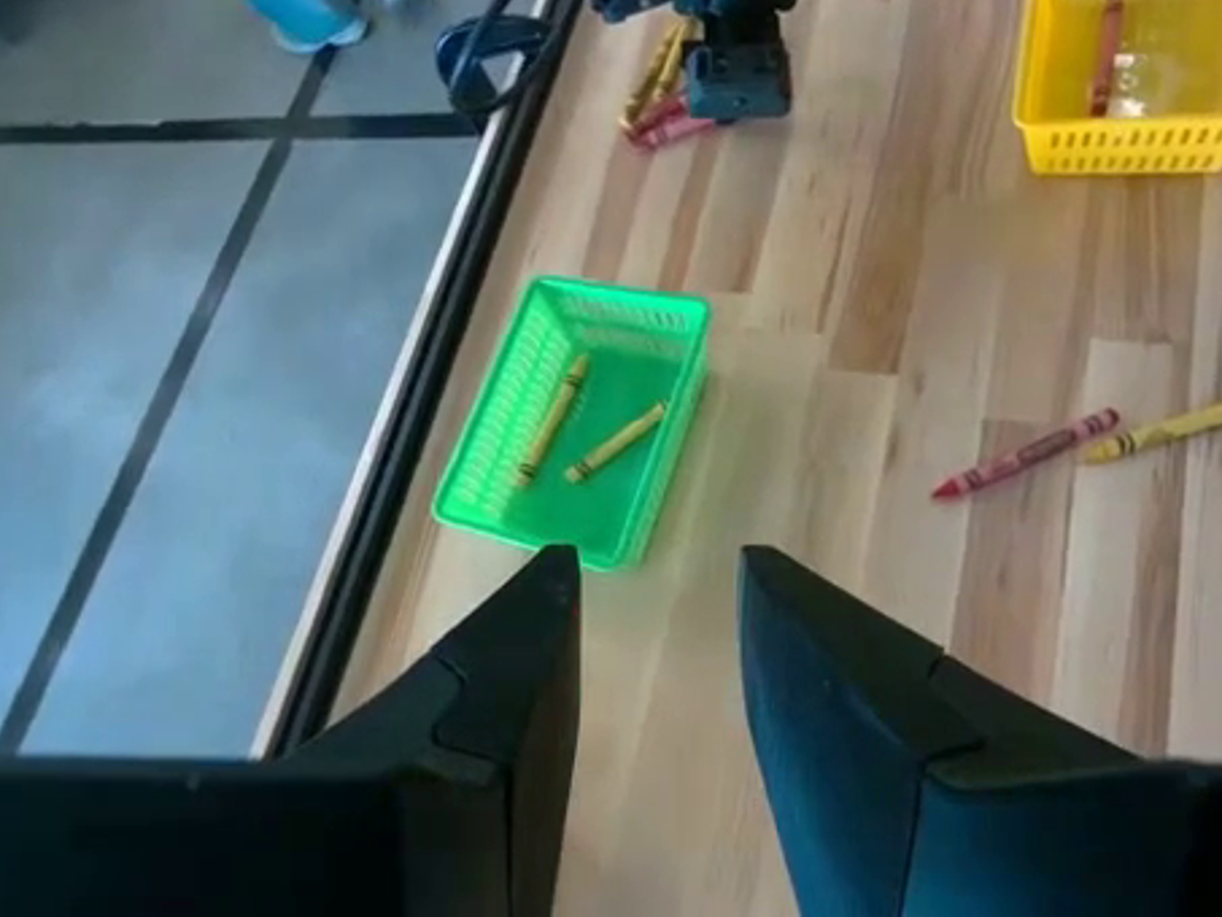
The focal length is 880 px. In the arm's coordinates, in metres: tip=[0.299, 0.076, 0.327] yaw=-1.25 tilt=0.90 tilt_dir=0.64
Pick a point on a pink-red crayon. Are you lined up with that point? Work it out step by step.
Pink-red crayon: pixel (1010, 462)
Spot straight below the gripper: (890, 814)
Gap right in the picture: about 0.080 m
Gap up in the picture: about 0.156 m
Picture right, in the arm's axes = (cos(yaw), sin(yaw)) = (cos(-1.25), sin(-1.25)) = (0.315, -0.949)
Picture up, in the arm's axes = (-sin(yaw), cos(yaw)) = (0.949, 0.315)
Move = gap right * picture right + gap up * picture up = 0.080 * (0.315, -0.949) + 0.156 * (0.949, 0.315) = (0.173, -0.027) m
New position = tip + move = (0.299, 0.076) + (0.173, -0.027) = (0.472, 0.049) m
Distance to move = sqrt(0.173^2 + (-0.027)^2) = 0.175 m
Lined up (within 0.02 m)? 0.175 >= 0.02, so no
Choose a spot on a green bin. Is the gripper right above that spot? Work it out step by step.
Green bin: pixel (640, 333)
Spot straight below the gripper: (890, 814)
Gap right in the picture: about -0.095 m
Gap up in the picture: about 0.255 m
Picture right, in the arm's axes = (cos(yaw), sin(yaw)) = (cos(-1.25), sin(-1.25)) = (0.315, -0.949)
Picture up, in the arm's axes = (-sin(yaw), cos(yaw)) = (0.949, 0.315)
Move = gap right * picture right + gap up * picture up = -0.095 * (0.315, -0.949) + 0.255 * (0.949, 0.315) = (0.212, 0.170) m
New position = tip + move = (0.299, 0.076) + (0.212, 0.170) = (0.511, 0.246) m
Distance to move = sqrt(0.212^2 + 0.170^2) = 0.272 m
Lined up (within 0.02 m)? 0.272 >= 0.02, so no
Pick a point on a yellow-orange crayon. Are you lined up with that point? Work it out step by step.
Yellow-orange crayon: pixel (578, 365)
Spot straight below the gripper: (890, 814)
Gap right in the picture: about -0.140 m
Gap up in the picture: about 0.252 m
Picture right, in the arm's axes = (cos(yaw), sin(yaw)) = (cos(-1.25), sin(-1.25)) = (0.315, -0.949)
Picture up, in the arm's axes = (-sin(yaw), cos(yaw)) = (0.949, 0.315)
Move = gap right * picture right + gap up * picture up = -0.140 * (0.315, -0.949) + 0.252 * (0.949, 0.315) = (0.195, 0.212) m
New position = tip + move = (0.299, 0.076) + (0.195, 0.212) = (0.494, 0.288) m
Distance to move = sqrt(0.195^2 + 0.212^2) = 0.288 m
Lined up (within 0.02 m)? 0.288 >= 0.02, so no
